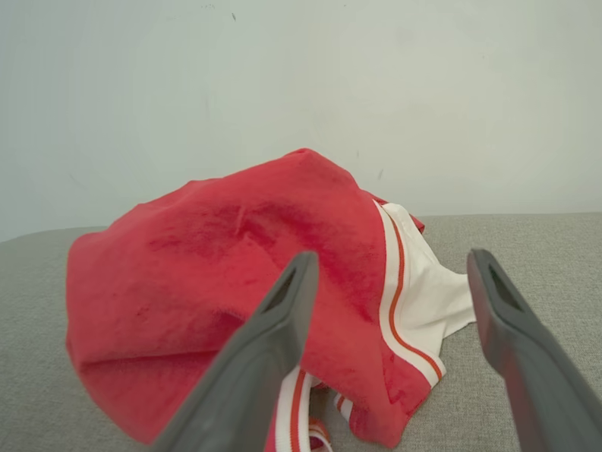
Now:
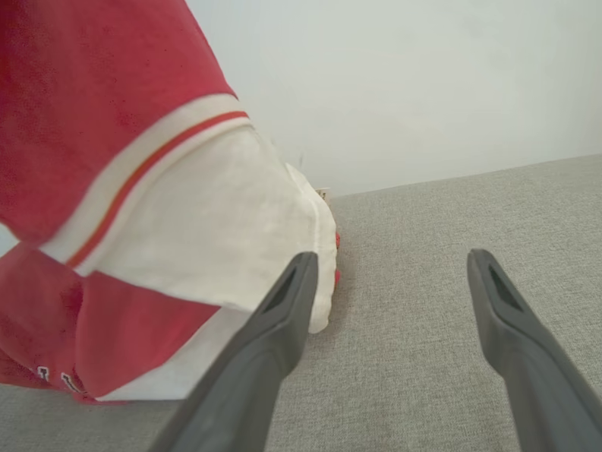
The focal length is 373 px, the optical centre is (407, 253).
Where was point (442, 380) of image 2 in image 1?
hidden
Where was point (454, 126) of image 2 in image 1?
[538, 160]
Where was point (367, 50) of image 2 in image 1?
[465, 79]
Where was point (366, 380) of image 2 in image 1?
[465, 412]
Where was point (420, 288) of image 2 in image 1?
hidden
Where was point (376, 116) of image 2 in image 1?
[462, 142]
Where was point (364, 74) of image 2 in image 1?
[457, 100]
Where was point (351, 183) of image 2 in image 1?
[425, 203]
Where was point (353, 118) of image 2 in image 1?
[439, 142]
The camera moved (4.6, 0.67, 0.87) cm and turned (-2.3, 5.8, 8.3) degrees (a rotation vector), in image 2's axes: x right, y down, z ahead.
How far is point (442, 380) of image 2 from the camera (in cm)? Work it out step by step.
Match in image 1: hidden, so can't triangulate
Depth ≈ 20.1 cm
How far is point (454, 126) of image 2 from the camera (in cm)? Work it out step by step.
Match in image 1: (538, 160)
Lens distortion: small
Without the rotation = (538, 160) rotated by (2.3, -5.8, -8.3) degrees = (483, 132)
Shift in x = 483 - 454 = 29 px
Pixels from centre = 483 - 407 = 76 px
Depth = (focal length * move right - pixels from centre * move ahead) / shift = (373 * 4.6 - 76 * 0.87) / 29 = (1715.8 - 66.12) / 29 = 1649.68 / 29 = 56.9 cm
